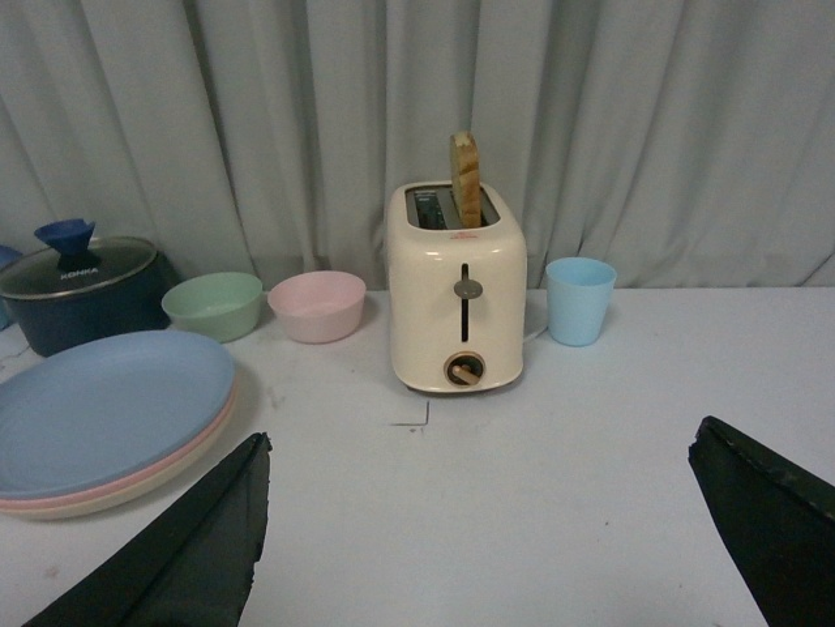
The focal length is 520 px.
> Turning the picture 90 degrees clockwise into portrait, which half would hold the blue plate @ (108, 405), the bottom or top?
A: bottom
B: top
B: top
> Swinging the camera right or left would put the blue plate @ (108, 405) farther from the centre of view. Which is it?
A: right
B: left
A: right
